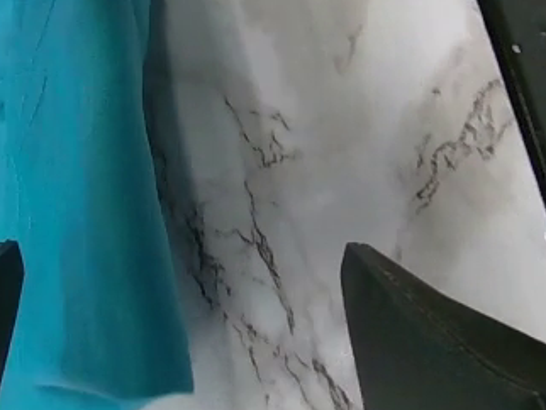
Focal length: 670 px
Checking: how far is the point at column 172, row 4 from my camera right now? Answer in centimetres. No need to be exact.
Roughly 22 centimetres.

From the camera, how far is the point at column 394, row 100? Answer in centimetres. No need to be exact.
Roughly 20 centimetres.

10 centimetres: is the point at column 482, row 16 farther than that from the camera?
Yes.

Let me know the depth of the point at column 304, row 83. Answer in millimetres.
Roughly 206 millimetres.

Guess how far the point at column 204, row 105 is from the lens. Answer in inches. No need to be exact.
Roughly 9 inches.

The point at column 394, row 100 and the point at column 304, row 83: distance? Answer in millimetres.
Roughly 28 millimetres.

